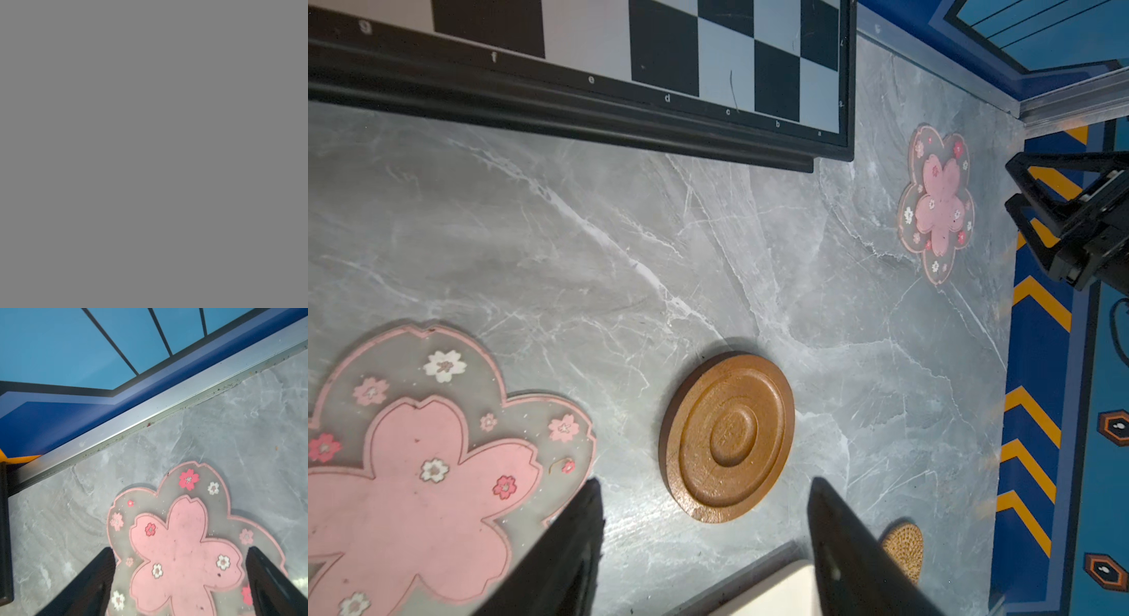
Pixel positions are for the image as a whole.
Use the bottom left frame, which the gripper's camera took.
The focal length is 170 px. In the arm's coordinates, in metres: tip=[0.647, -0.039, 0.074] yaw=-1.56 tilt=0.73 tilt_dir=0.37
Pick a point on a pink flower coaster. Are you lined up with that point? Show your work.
Pink flower coaster: at (180, 548)
Going straight down, the gripper lands at: (197, 535)
Error right in the image ≈ -0.016 m
Error up in the image ≈ -0.011 m
Image right, in the arm's axes = (cos(yaw), sin(yaw)) = (cos(-1.56), sin(-1.56)) = (0.011, -1.000)
Image up, in the arm's axes = (-sin(yaw), cos(yaw)) = (1.000, 0.011)
Move = error right × image right + error up × image up = -0.016 × (0.011, -1.000) + (-0.011) × (1.000, 0.011) = (-0.011, 0.016) m
Goal = tip + move = (0.647, -0.039) + (-0.011, 0.016) = (0.636, -0.023) m
Distance to move = √((-0.011)² + 0.016²) = 0.019 m
Lined up (within 0.02 m)? 0.019 < 0.02, so yes
